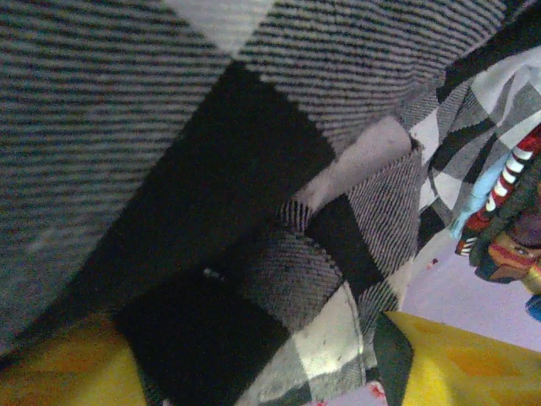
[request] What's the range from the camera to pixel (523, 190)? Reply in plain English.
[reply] I'd estimate 0.282 m.
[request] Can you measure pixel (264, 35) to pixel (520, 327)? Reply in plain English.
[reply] ~0.737 m
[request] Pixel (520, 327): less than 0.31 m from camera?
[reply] No
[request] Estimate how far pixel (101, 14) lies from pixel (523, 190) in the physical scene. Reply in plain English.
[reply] Looks like 0.341 m.
